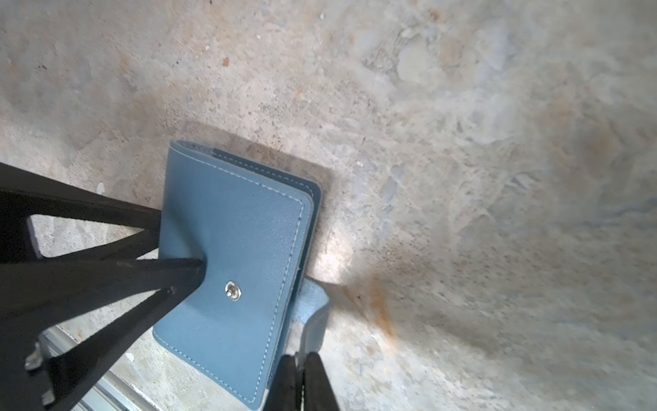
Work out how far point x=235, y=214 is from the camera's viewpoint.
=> about 119 mm
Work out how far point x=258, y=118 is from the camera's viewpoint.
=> about 125 mm
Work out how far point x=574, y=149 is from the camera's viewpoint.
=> about 97 mm
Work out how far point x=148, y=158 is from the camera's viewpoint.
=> about 149 mm
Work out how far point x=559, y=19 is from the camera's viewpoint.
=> about 92 mm
